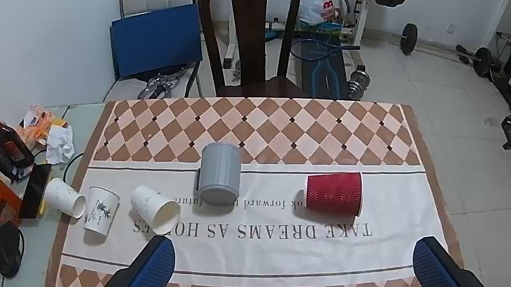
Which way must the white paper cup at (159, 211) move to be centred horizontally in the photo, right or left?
right
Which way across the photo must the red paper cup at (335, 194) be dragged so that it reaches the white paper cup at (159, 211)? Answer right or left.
left
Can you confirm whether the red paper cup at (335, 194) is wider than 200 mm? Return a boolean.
False
